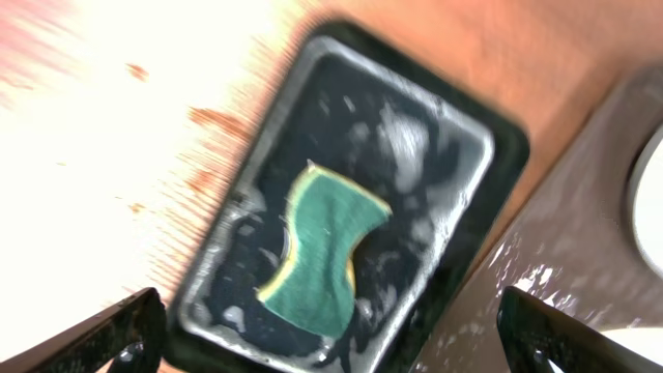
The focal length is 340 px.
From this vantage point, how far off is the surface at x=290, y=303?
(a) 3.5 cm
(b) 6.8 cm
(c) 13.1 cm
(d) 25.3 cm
d
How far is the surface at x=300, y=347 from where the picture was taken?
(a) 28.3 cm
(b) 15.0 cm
a
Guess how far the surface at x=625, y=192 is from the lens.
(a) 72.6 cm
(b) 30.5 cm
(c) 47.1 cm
b
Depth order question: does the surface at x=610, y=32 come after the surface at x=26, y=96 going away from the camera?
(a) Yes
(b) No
a
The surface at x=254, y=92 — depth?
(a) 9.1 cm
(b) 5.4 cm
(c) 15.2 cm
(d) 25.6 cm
d
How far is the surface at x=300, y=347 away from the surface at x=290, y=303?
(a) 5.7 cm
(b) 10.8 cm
a
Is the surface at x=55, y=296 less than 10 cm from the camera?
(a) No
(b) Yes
a
